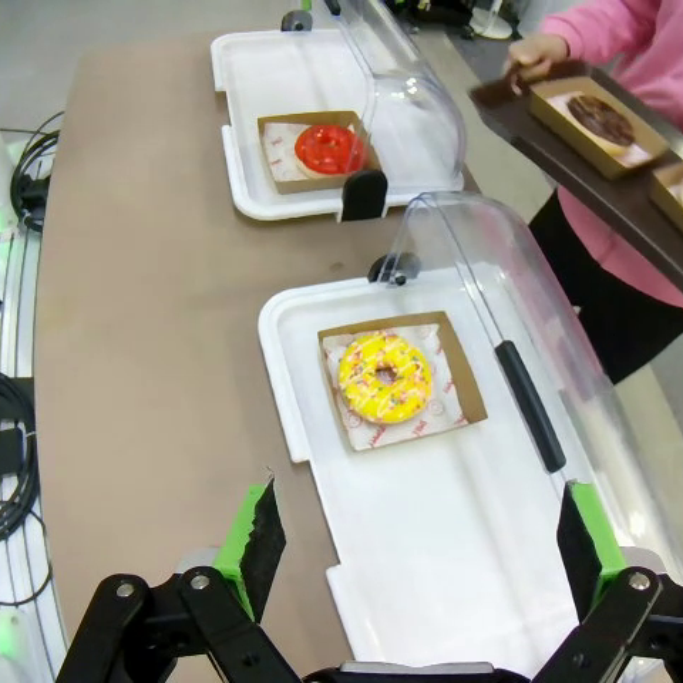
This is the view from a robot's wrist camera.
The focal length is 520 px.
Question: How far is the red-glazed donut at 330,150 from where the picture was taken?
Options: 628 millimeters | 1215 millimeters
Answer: 628 millimeters

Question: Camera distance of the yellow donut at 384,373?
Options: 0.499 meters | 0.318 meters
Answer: 0.499 meters

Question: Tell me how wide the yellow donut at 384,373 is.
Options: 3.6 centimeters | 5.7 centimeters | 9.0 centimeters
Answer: 9.0 centimeters

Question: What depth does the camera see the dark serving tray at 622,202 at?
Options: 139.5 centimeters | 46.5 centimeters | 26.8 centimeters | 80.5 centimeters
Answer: 46.5 centimeters

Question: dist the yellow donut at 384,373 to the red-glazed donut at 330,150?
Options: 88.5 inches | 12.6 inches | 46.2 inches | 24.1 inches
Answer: 12.6 inches

